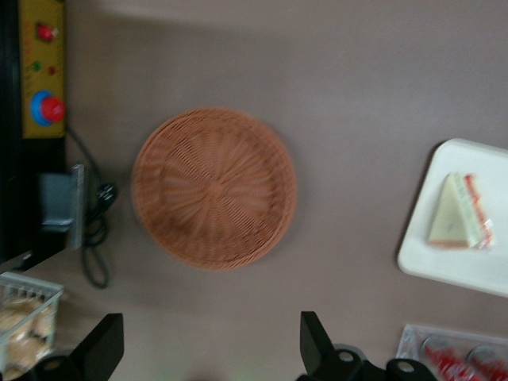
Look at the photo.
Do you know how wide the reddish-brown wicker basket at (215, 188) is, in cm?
Around 29.3 centimeters
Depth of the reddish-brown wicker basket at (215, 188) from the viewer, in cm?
Around 58.1 centimeters
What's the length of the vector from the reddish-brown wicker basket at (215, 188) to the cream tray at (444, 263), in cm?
Around 47.1 centimeters
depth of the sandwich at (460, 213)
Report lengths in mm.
Around 531 millimeters
